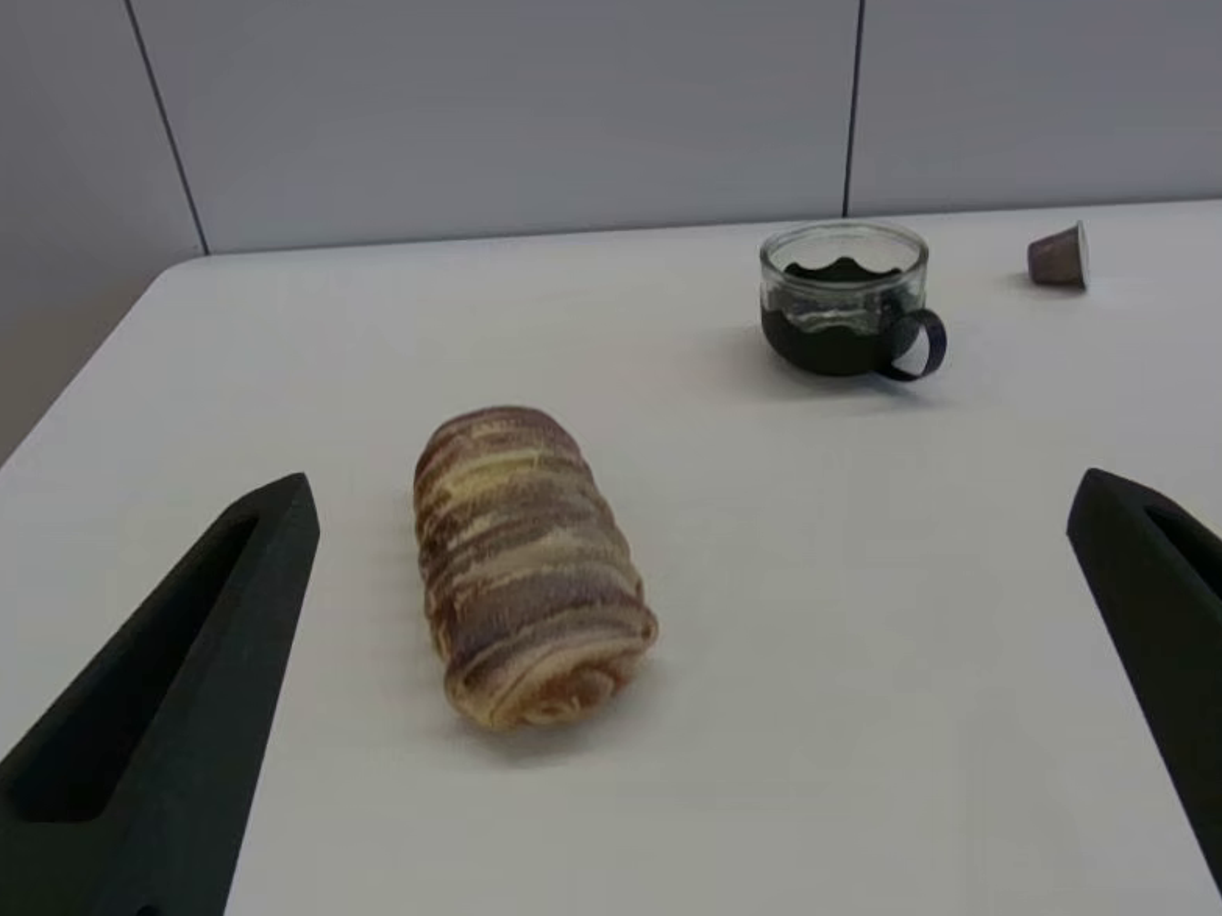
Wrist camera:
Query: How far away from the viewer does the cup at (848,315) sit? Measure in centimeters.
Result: 44.1 cm.
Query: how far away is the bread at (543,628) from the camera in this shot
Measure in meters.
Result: 0.297 m.
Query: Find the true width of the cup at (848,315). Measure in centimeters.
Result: 7.1 cm.
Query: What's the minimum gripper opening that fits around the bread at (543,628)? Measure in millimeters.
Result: 66 mm.
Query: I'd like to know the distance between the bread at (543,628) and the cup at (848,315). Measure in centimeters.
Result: 22.6 cm.
